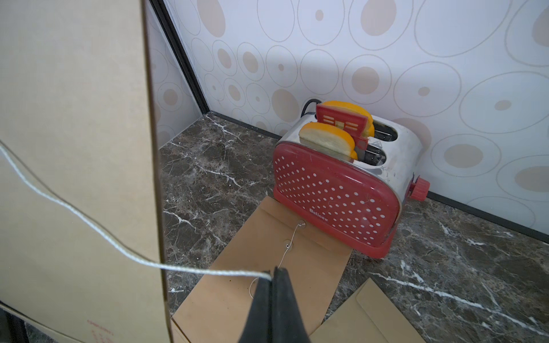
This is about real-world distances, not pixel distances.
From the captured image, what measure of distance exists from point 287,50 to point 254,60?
0.405ft

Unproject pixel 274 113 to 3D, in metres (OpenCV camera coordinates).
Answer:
(0.005, -0.181, 0.658)

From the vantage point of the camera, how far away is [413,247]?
392 mm

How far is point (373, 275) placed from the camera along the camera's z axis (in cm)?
37.3

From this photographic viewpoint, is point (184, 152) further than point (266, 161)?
Yes

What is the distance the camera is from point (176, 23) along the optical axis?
652mm

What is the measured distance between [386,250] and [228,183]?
41.8 cm

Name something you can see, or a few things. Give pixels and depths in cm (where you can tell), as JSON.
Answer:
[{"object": "white string", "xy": [116, 245]}, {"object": "bag", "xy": [75, 118], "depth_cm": 8.2}, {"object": "red dotted toaster", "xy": [336, 201], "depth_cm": 34.1}]

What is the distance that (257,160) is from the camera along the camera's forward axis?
0.613 metres

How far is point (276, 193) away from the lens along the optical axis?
0.488m

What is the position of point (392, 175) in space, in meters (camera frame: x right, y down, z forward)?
(0.178, 0.007, 0.286)

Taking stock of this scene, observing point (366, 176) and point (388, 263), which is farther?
point (388, 263)

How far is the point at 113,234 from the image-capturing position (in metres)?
0.101

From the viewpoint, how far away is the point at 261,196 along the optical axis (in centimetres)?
52.2

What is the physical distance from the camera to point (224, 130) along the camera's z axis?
739 millimetres

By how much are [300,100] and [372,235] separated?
1.254 feet

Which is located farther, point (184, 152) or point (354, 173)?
point (184, 152)

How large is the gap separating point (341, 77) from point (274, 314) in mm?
484
